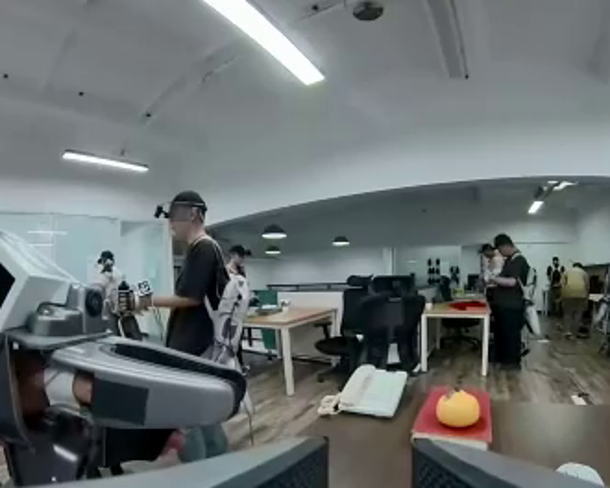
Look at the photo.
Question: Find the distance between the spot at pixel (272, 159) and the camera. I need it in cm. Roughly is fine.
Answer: 421 centimeters

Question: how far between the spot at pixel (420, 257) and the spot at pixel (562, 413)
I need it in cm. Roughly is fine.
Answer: 531 centimeters

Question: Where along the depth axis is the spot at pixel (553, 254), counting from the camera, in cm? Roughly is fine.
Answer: 450 centimeters

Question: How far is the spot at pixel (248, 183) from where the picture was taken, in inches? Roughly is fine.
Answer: 177 inches

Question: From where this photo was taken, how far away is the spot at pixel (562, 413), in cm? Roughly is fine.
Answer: 45 centimeters

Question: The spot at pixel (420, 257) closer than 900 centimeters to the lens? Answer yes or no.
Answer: yes

